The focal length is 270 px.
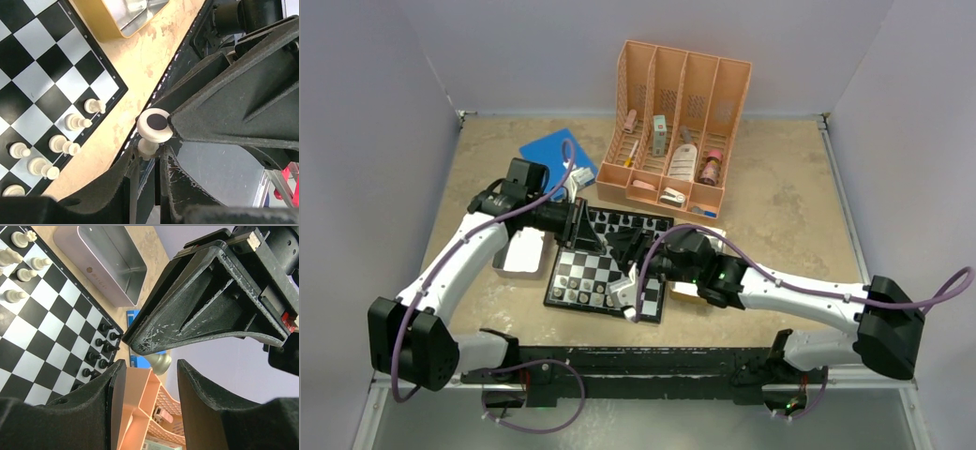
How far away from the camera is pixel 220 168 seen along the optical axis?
0.593 metres

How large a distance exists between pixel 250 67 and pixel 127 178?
0.239ft

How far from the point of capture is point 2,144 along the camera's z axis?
0.266m

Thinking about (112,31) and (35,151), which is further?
(112,31)

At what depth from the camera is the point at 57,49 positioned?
0.979 ft

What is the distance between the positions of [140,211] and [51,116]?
0.213 m

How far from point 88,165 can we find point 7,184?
104 mm

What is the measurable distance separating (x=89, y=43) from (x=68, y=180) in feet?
0.559

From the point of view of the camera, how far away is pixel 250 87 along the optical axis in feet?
0.404

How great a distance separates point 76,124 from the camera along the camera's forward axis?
12.31 inches

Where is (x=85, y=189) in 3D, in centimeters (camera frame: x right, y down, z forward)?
(-2.0, 2.5, 8.8)

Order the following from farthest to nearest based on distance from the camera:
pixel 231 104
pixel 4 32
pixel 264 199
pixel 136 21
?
pixel 264 199 → pixel 136 21 → pixel 4 32 → pixel 231 104

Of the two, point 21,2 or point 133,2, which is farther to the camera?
point 133,2

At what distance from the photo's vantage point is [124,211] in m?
0.081

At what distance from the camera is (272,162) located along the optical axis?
7.41 inches

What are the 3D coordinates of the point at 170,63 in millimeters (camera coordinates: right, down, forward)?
(38, -85, 463)

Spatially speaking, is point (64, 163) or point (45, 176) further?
point (64, 163)

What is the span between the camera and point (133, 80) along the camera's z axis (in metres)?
0.404

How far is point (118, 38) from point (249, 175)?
22.16 inches

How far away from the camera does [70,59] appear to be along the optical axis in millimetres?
311

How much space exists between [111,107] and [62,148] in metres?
0.095

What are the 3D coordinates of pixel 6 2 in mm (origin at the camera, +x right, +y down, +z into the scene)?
(-136, -104, 259)

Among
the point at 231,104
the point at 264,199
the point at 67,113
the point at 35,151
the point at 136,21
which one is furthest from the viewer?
the point at 264,199
